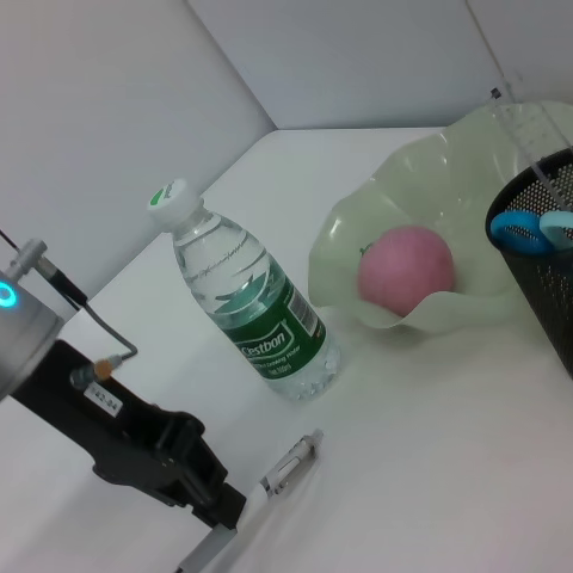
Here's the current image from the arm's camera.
### Tell me the distance between the bottle @ (252, 299) and the pen @ (293, 463). I need it in metres. Digits only.
0.108

### Before I do anything, I need to know how wide the bottle is. I need it in metres. Digits only.
0.059

### Looking at this picture, how long is the bottle? I need it in metres. Digits only.
0.181

